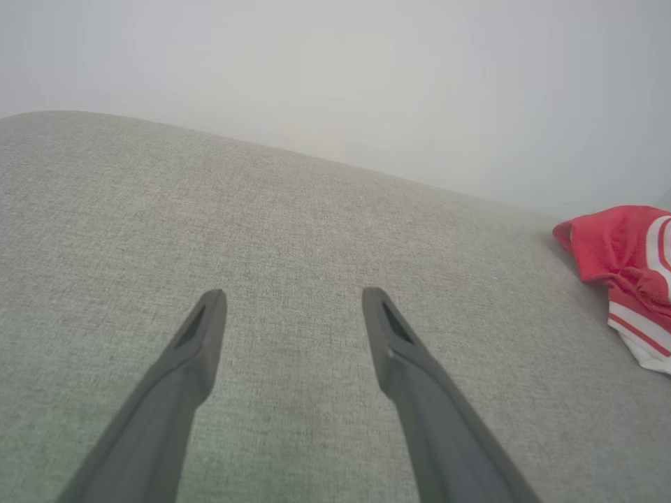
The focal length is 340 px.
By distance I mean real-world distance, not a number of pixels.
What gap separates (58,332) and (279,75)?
1.430 feet

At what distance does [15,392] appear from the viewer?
12.3 cm

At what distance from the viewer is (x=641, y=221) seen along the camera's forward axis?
29.0 centimetres

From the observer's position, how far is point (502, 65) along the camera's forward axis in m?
0.498

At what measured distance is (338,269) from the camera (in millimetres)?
222

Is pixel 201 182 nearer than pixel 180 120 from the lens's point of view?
Yes

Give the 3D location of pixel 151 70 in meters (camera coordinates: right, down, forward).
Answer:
(-0.258, -0.254, 0.448)

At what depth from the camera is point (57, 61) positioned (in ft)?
1.409

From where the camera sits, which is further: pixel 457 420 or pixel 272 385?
pixel 272 385

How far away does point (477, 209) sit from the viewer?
0.358 meters

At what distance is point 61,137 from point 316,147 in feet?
1.122

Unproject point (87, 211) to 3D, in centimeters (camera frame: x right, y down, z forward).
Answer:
(-16.1, -2.6, 20.6)

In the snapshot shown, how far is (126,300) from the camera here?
0.165 m

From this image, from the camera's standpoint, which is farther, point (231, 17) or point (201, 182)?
point (231, 17)

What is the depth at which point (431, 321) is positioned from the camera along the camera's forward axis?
20.9 cm

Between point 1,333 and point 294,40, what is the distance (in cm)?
45.6

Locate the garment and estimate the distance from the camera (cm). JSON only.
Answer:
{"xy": [670, 279], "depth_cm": 23.0}
